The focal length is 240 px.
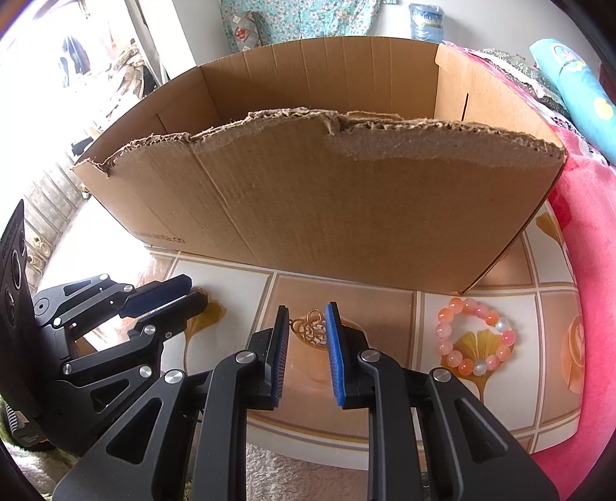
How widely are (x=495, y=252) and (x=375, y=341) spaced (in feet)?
0.27

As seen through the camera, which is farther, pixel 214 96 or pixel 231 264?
pixel 214 96

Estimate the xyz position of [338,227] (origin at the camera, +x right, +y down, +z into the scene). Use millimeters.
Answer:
(14, -12, 103)

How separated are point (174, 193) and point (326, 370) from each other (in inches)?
5.07

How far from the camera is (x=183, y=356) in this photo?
0.14 m

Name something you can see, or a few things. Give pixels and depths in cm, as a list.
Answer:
- ornate gold pendant (311,328): 13.8 cm
- large torn cardboard box (346,212): 9.3 cm

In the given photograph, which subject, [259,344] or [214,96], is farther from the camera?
[214,96]

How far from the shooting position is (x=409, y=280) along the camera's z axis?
0.13 m

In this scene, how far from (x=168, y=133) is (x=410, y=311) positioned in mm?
294

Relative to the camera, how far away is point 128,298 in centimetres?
12.2

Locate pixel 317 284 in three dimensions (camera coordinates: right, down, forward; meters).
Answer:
(0.007, 0.019, 0.153)

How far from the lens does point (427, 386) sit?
0.06 meters

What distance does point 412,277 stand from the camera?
0.406 feet

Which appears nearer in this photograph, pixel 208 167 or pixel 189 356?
pixel 208 167

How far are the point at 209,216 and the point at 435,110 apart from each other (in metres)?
0.26

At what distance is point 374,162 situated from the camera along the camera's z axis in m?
0.07

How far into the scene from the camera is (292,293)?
152 mm

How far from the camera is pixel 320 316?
141 millimetres
